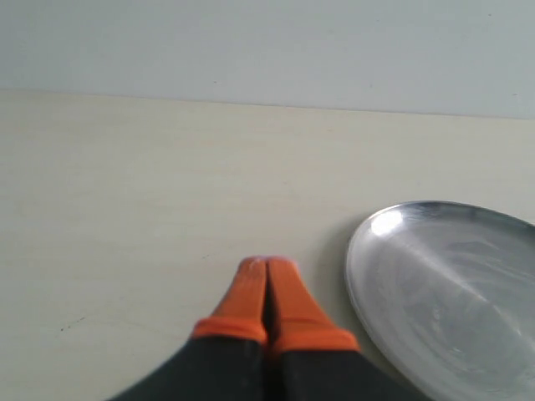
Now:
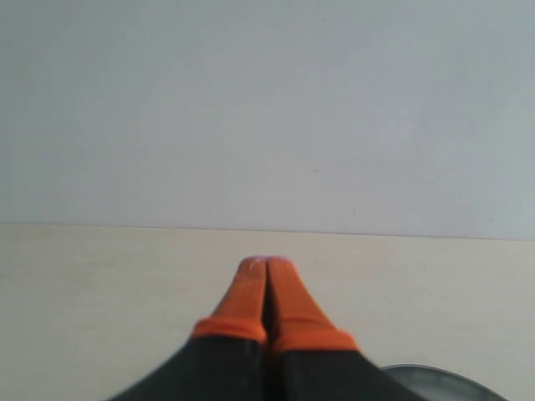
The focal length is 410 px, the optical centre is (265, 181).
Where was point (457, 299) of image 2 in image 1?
[484, 161]
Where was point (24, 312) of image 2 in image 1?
[22, 154]
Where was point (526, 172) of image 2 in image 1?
out of view
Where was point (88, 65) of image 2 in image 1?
out of view
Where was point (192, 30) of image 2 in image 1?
out of view
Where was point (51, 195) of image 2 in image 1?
[48, 56]
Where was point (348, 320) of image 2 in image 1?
[368, 172]
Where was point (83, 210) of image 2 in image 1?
[83, 74]
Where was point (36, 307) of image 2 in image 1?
[35, 150]
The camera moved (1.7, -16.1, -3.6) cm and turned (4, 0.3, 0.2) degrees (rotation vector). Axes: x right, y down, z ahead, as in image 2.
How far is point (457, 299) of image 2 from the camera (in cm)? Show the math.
Match in image 1: (484, 161)
Lens distortion: small
With the camera's turn undone = (484, 161) rotated by (-4, -0.3, -0.2) degrees = (481, 189)
Disparity in y = 189 - 299 = -110 px
Pixels from centre = 189 - 181 = 8 px
Depth = (focal length * move down - pixels from centre * move ahead) / disparity = (410 * (-16.1) - 8 * (-3.6)) / (-110) = (-6601 - (-28.8)) / (-110) = -6572.2 / (-110) = 59.7 cm
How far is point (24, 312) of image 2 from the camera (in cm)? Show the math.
Match in image 1: (22, 154)
Lens distortion: small
With the camera's turn undone = (22, 154) rotated by (-4, -0.3, -0.2) degrees = (20, 183)
Disparity in y = 183 - 312 = -129 px
Pixels from centre = 183 - 181 = 2 px
Depth = (focal length * move down - pixels from centre * move ahead) / disparity = (410 * (-16.1) - 2 * (-3.6)) / (-129) = (-6601 - (-7.2)) / (-129) = -6593.8 / (-129) = 51.1 cm
